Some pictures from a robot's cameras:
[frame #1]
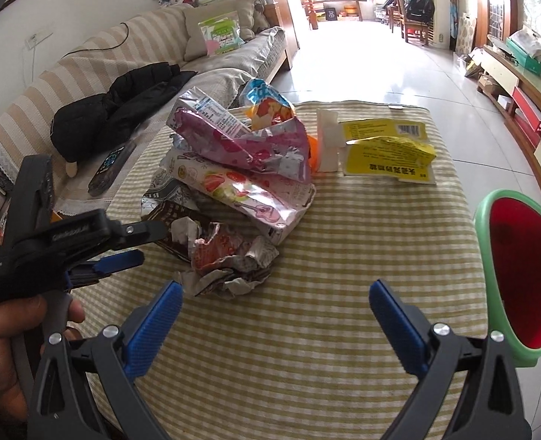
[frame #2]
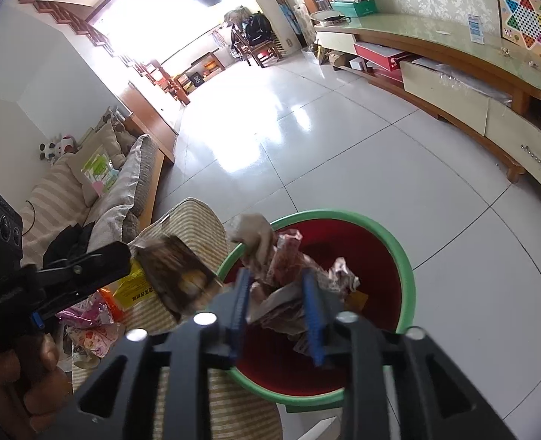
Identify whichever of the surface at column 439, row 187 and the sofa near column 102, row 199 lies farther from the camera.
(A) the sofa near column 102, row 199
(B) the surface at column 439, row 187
A
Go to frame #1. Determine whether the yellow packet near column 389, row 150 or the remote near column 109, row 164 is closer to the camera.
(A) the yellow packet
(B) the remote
A
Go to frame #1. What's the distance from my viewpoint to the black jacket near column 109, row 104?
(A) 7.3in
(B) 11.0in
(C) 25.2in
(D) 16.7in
C
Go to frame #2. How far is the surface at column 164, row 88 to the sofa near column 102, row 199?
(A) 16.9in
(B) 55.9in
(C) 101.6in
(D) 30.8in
C
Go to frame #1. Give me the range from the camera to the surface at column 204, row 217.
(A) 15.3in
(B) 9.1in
B
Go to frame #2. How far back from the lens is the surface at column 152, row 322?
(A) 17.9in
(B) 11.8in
B
